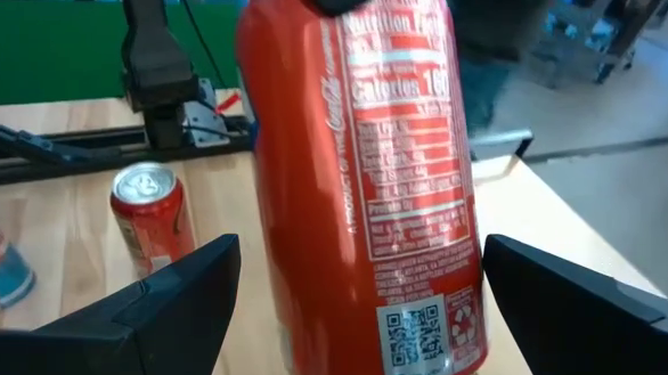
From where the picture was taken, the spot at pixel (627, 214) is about 194 centimeters away.
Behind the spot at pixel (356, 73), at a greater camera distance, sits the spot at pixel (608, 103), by 281 centimeters.
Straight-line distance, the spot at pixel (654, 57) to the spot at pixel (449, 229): 514 centimeters.
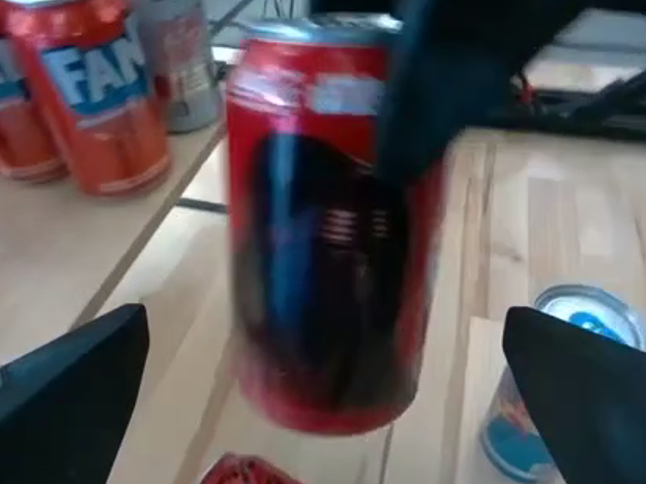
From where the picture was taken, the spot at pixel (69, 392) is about 7 centimeters away.
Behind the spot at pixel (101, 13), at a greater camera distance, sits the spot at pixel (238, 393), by 14 centimeters.
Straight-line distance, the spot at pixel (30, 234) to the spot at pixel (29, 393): 27 centimeters.
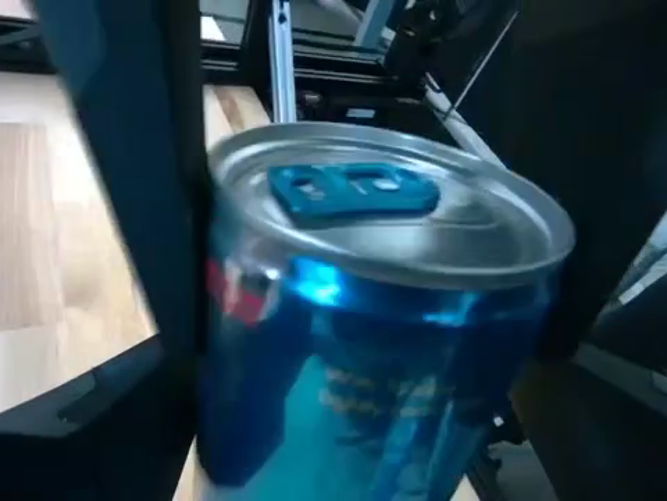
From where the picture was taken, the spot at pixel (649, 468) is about 7 centimeters away.
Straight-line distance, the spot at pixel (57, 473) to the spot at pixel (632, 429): 8 centimeters.
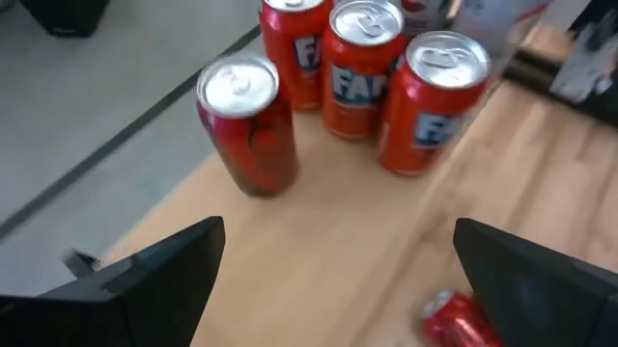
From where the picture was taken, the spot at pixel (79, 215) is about 134 centimeters away.
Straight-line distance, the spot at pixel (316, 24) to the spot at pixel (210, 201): 18 centimeters.
